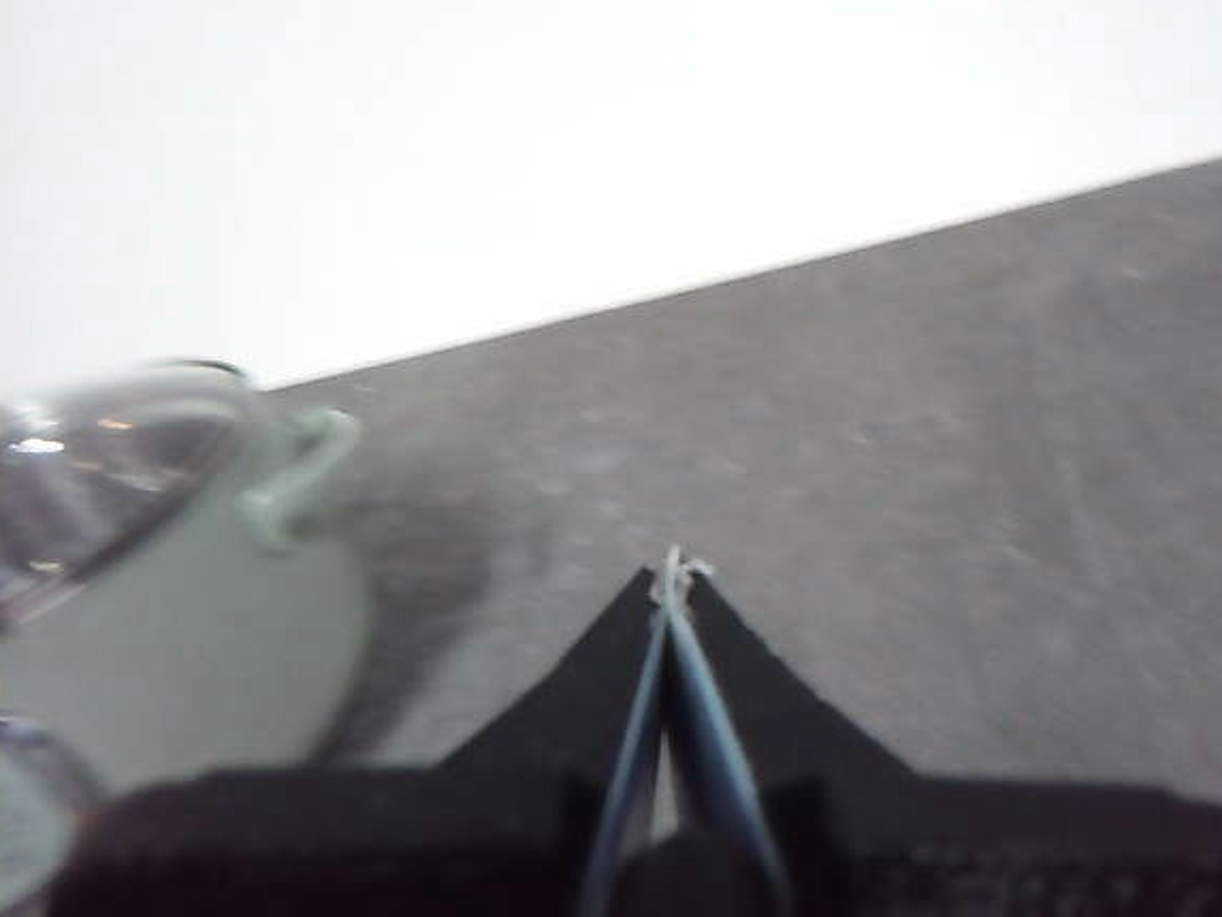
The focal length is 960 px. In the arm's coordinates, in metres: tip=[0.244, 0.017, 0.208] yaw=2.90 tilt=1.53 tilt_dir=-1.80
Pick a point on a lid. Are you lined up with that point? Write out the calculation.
Lid: pixel (90, 463)
Going straight down, the gripper lands: below the image
Gap right in the image ≈ -0.287 m
Gap up in the image ≈ 0.276 m
Image right, in the arm's axes = (cos(yaw), sin(yaw)) = (cos(2.90), sin(2.90)) = (-0.971, 0.239)
Image up, in the arm's axes = (-sin(yaw), cos(yaw)) = (-0.239, -0.971)
Move = gap right × image right + gap up × image up = -0.287 × (-0.971, 0.239) + 0.276 × (-0.239, -0.971) = (0.213, -0.337) m
Target = tip + move = (0.244, 0.017) + (0.213, -0.337) = (0.457, -0.320) m
Length of the move = √(0.213² + (-0.337)²) = 0.399 m
Lined up (within 0.02 m)? 0.399 ≥ 0.02, so no
